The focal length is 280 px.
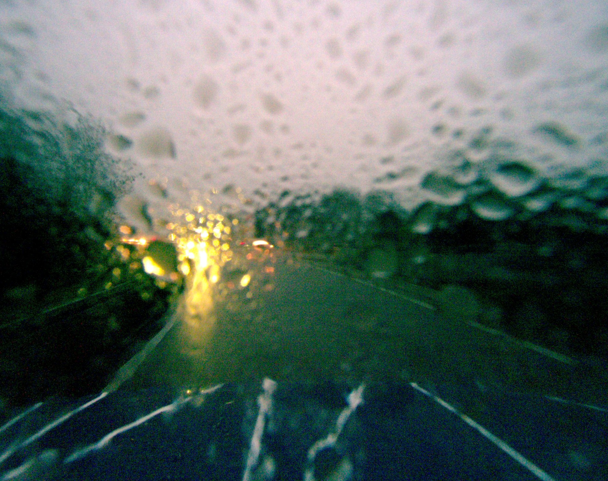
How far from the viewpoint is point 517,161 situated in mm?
36368

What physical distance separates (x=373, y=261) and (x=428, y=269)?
2.91 metres

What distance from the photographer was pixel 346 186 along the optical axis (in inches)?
2446

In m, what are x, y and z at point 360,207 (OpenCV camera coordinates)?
(12.11, -7.39, 64.09)

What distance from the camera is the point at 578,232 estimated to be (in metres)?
32.8

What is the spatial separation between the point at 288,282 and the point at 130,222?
1118 inches

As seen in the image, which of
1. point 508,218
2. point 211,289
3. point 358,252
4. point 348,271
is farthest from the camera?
point 508,218

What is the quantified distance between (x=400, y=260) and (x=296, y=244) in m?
26.0

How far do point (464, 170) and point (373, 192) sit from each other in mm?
28179

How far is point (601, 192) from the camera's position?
32062 millimetres

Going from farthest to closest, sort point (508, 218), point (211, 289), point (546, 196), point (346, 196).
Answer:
point (346, 196) → point (508, 218) → point (546, 196) → point (211, 289)

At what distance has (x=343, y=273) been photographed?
10273 millimetres

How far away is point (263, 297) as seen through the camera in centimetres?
775

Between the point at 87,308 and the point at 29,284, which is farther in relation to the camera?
the point at 29,284

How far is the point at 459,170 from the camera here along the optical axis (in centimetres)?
3832

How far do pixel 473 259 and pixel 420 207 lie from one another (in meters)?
38.4

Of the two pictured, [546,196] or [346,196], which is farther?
[346,196]

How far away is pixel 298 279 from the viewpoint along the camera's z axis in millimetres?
9462

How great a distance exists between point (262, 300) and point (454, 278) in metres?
5.19

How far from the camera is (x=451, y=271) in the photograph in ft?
26.2

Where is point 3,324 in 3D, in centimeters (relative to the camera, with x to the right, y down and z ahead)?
(-481, 135, 390)

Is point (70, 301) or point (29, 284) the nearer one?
point (70, 301)

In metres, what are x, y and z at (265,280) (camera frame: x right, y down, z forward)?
(-1.53, 1.56, 10.64)
